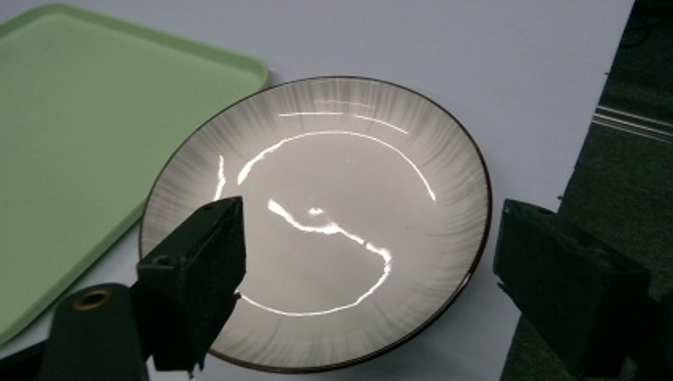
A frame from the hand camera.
* **distance between point <221, 34> and point <146, 97> (meters):** 0.104
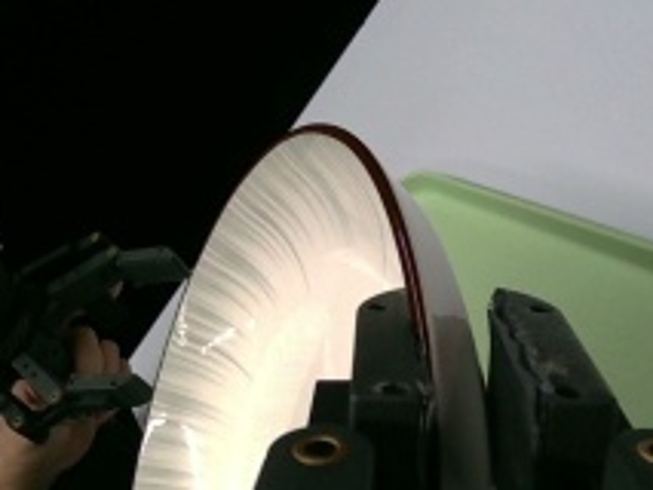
* **distance between point <534, 408> and point <87, 369> (meters):** 0.397
